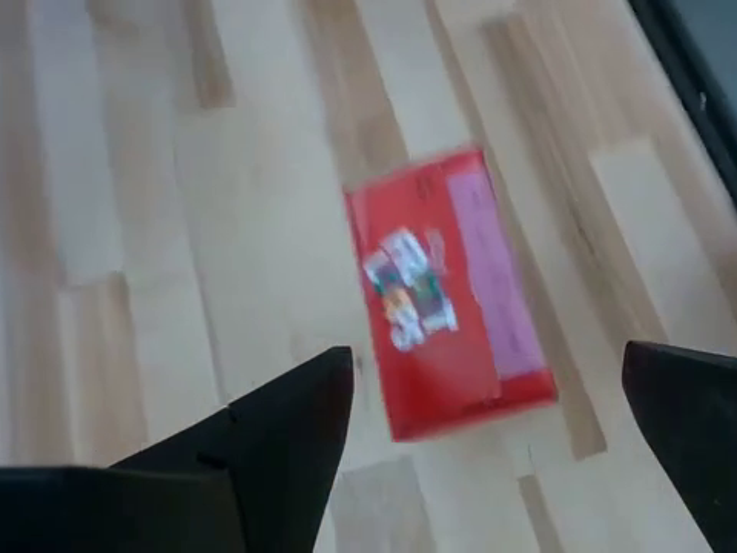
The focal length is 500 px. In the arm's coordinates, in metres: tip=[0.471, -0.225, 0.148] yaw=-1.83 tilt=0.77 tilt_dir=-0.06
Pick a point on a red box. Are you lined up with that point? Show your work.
Red box: at (464, 374)
Going straight down, the gripper lands at: (494, 385)
Gap right in the image ≈ -0.008 m
Gap up in the image ≈ 0.003 m
Image right, in the arm's axes = (cos(yaw), sin(yaw)) = (cos(-1.83), sin(-1.83)) = (-0.256, -0.967)
Image up, in the arm's axes = (-sin(yaw), cos(yaw)) = (0.967, -0.256)
Move = gap right * image right + gap up * image up = -0.008 * (-0.256, -0.967) + 0.003 * (0.967, -0.256) = (0.005, 0.007) m
New position = tip + move = (0.471, -0.225) + (0.005, 0.007) = (0.476, -0.218) m
Distance to move = sqrt(0.005^2 + 0.007^2) = 0.009 m
Lined up (within 0.02 m)? 0.009 < 0.02, so yes
